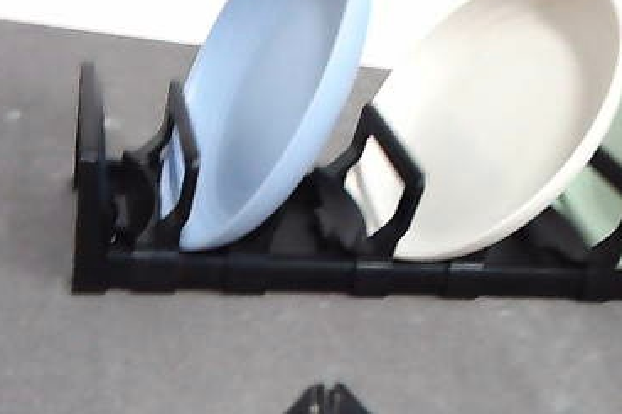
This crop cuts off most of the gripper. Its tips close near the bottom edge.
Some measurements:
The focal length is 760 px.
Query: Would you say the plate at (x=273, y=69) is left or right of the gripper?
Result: left
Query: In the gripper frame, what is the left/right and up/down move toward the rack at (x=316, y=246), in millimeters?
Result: left by 6 and down by 88
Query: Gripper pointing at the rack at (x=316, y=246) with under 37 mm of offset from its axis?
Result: No
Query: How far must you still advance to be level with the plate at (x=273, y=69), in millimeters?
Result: 340
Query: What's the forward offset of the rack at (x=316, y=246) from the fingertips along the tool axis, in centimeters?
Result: 32.8
